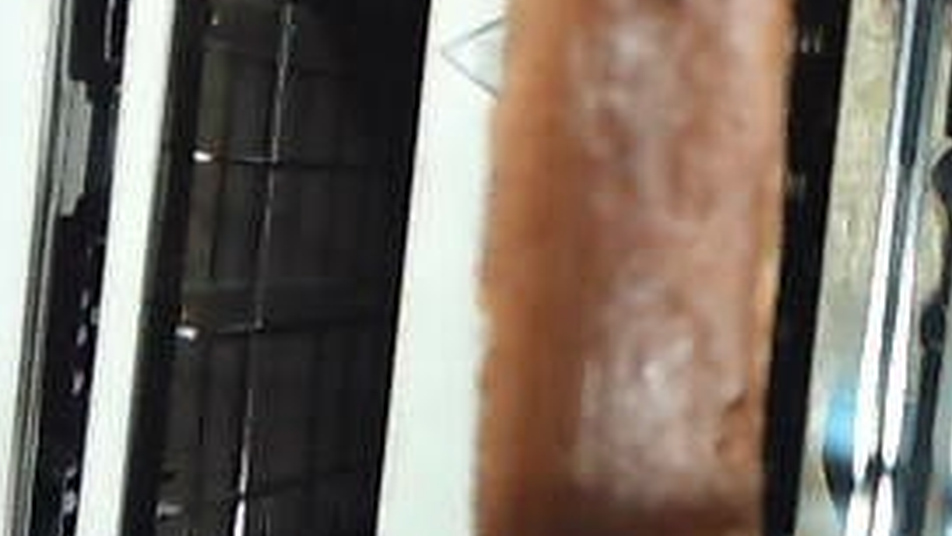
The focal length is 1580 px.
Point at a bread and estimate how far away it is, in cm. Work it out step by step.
Pixel: (635, 253)
Endpoints: (480, 381), (763, 399)
Span in pixels = sqrt((763 - 480)^2 + (399 - 381)^2) = 284 px
Real span ≈ 1.6 cm
Depth = focal length * real span / span in pixels = 1580 * 1.6 / 284 = 8.9 cm
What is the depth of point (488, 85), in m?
0.197
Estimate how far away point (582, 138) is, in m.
0.088
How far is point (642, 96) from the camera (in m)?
0.088
